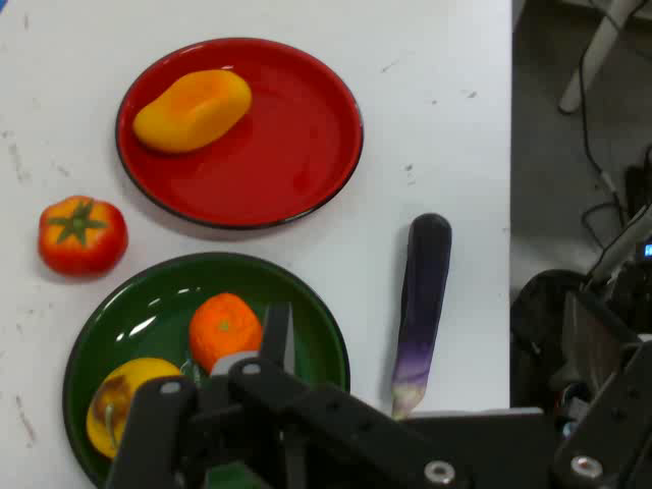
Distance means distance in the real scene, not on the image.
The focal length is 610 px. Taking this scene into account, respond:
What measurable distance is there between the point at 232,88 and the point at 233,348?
27.5 centimetres

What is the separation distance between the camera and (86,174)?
611 millimetres

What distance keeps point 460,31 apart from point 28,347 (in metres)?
0.59

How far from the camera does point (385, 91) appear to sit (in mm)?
698

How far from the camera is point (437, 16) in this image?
76.3 cm

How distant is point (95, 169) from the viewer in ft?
2.02

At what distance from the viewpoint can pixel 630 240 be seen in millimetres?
1051

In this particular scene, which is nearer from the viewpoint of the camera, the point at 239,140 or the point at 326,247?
the point at 326,247

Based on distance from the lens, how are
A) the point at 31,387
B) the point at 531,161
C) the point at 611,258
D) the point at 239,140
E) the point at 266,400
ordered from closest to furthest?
the point at 266,400
the point at 31,387
the point at 239,140
the point at 611,258
the point at 531,161

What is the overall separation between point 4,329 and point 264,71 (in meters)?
0.37

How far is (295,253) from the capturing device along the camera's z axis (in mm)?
581

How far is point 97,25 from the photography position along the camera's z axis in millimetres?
707

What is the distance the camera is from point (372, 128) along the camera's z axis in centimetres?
66.9

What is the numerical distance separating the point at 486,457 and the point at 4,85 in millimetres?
695

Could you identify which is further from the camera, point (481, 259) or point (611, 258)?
point (611, 258)

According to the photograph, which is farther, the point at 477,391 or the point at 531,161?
the point at 531,161

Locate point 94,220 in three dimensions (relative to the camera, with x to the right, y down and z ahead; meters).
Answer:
(-0.194, -0.019, 0.518)

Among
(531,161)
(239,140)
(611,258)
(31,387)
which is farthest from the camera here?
(531,161)

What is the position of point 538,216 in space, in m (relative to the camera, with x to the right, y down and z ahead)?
(0.480, -0.062, 1.405)

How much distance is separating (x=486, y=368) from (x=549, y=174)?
1.04m

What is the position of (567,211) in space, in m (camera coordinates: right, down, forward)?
(0.550, -0.074, 1.416)

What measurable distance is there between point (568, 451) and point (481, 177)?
1.885 feet

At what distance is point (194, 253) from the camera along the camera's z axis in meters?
0.57
